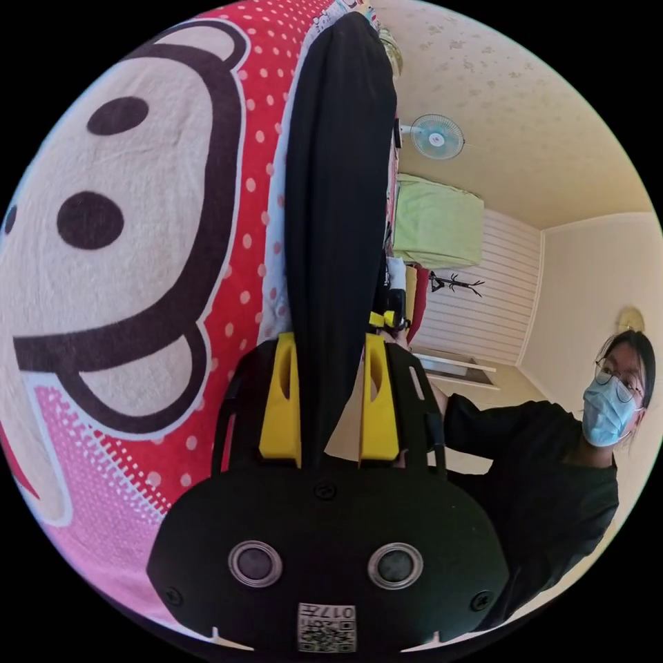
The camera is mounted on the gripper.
Depth comparison of the surface at column 282, row 286 and the surface at column 245, row 434: the farther is the surface at column 282, row 286.
Depth comparison of the surface at column 188, row 469 and the surface at column 465, row 251: the farther is the surface at column 465, row 251.
Depth comparison of the surface at column 248, row 287 and the surface at column 191, row 273: the farther is the surface at column 248, row 287.
In camera coordinates, the surface at column 204, row 366 has a depth of 87 mm.
